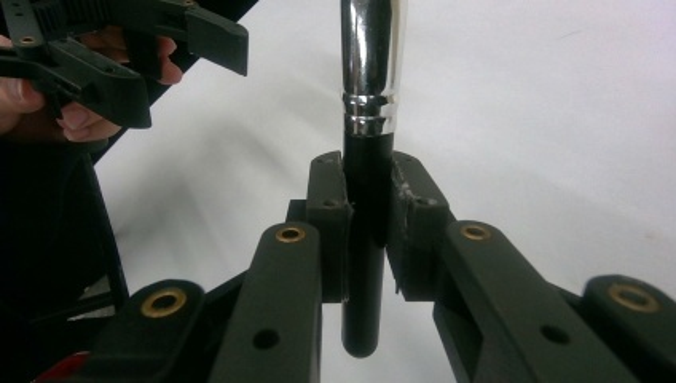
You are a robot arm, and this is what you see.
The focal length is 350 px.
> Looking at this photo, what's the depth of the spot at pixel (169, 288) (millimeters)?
Its depth is about 61 mm.
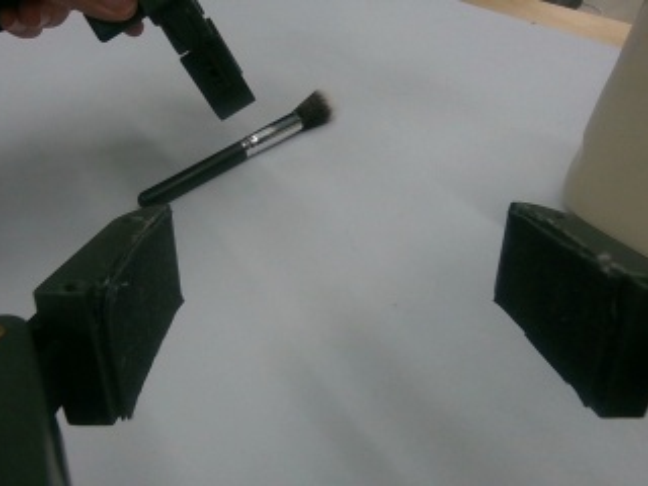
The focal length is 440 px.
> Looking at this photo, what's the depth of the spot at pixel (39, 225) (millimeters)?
Its depth is about 264 mm.
